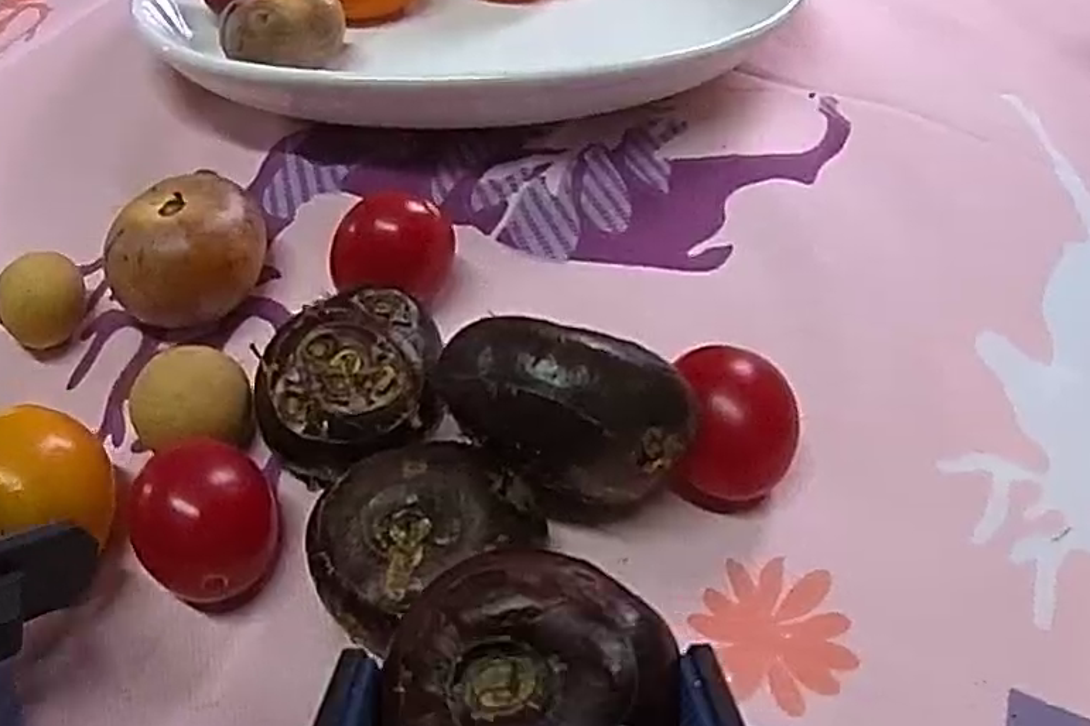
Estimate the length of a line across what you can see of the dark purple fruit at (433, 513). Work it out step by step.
Actual size ≈ 3.9 cm
Edge pixels: (318, 591), (502, 467)
Size in the image = √((502 - 318)² + (591 - 467)²) = 222 px
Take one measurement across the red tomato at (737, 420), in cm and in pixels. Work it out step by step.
Actual size ≈ 3.2 cm
Edge pixels: (736, 505), (738, 348)
Size in the image = √((738 - 736)² + (505 - 348)²) = 157 px
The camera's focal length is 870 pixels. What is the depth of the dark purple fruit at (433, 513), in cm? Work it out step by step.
Distance = focal length × actual size / size in the image = 870 × 3.9 / 222 = 15.3 cm
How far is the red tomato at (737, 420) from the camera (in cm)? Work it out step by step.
Distance = focal length × actual size / size in the image = 870 × 3.2 / 157 = 17.7 cm
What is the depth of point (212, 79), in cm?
23.1
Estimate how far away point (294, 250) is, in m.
0.222
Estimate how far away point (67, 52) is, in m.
0.306
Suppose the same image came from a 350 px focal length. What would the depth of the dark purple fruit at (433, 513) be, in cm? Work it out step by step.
Distance = focal length × actual size / size in the image = 350 × 3.9 / 222 = 6.1 cm
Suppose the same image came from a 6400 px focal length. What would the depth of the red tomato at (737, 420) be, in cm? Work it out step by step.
Distance = focal length × actual size / size in the image = 6400 × 3.2 / 157 = 130.4 cm
